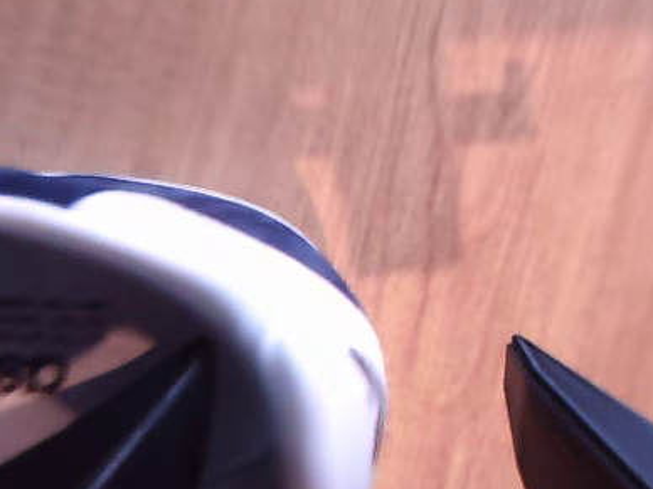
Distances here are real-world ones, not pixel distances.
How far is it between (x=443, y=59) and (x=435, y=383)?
0.088m

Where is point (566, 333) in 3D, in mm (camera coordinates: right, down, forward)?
(66, 25, 212)

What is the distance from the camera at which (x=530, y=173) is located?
210 millimetres

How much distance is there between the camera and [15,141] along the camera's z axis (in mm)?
195

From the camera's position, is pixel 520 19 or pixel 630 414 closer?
pixel 630 414

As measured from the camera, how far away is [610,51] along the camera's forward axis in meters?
0.211

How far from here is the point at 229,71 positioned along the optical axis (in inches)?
7.88

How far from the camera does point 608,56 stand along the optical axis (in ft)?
0.692

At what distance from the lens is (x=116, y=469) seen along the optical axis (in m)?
0.092

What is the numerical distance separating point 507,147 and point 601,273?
0.145ft

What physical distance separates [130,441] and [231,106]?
12.0 centimetres

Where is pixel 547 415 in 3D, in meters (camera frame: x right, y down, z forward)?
(0.032, 0.024, 0.110)

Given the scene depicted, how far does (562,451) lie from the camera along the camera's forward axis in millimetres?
106

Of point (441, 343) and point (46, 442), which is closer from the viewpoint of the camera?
point (46, 442)

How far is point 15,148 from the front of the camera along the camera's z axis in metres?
0.195

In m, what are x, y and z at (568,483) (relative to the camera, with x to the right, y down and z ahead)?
(0.032, 0.032, 0.105)

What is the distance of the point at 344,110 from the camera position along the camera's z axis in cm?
20.4

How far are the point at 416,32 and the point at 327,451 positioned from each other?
13.1cm

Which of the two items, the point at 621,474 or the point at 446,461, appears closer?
the point at 621,474

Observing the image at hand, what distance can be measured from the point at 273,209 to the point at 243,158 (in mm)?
16
